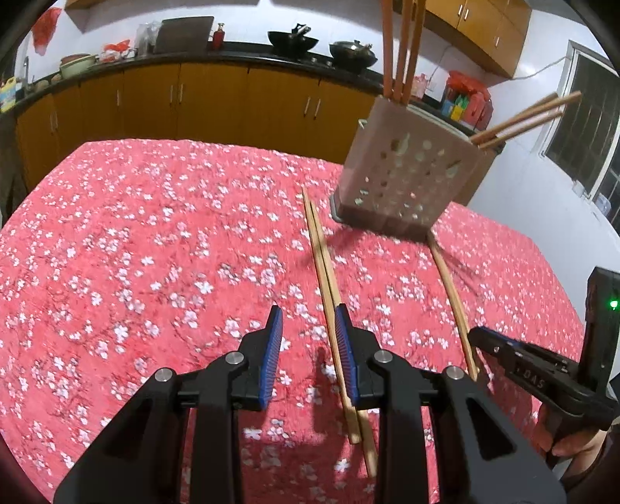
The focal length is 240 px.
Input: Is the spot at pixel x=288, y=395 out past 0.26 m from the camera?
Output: No.
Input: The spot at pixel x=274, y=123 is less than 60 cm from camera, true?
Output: No.
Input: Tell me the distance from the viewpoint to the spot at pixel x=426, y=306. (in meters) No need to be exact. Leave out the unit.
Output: 0.21
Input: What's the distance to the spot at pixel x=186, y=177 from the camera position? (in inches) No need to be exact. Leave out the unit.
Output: 10
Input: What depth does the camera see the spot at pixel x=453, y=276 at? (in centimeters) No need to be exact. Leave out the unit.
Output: 25
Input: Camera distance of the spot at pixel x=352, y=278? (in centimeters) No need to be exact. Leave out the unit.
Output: 21
